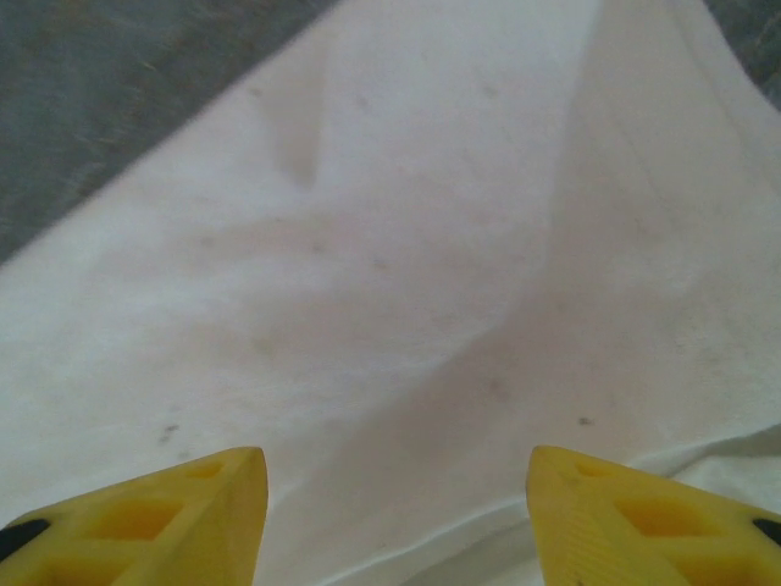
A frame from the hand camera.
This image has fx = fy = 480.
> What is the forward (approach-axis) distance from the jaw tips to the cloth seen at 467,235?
3.4 cm in the pointing direction.
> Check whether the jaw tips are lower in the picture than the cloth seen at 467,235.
Yes.
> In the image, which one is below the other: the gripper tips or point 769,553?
Point 769,553 appears below the gripper tips in the image.
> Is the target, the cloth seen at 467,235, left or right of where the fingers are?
Right, as far as I can tell.
